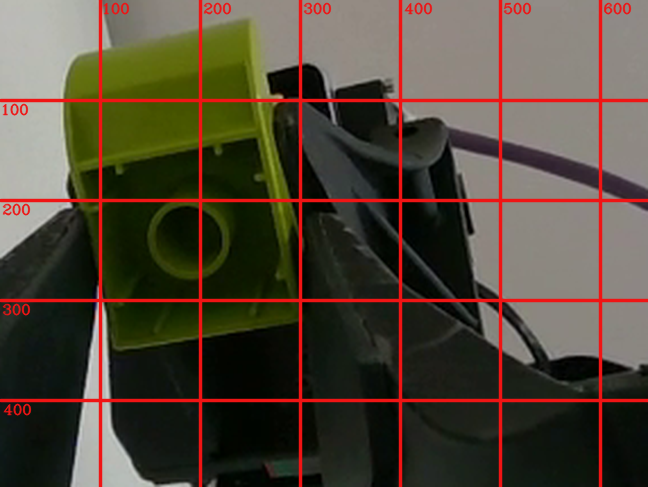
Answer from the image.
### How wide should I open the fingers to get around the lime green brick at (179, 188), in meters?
Probably around 0.033 m.

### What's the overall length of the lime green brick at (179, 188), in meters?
Around 0.048 m, longest side.

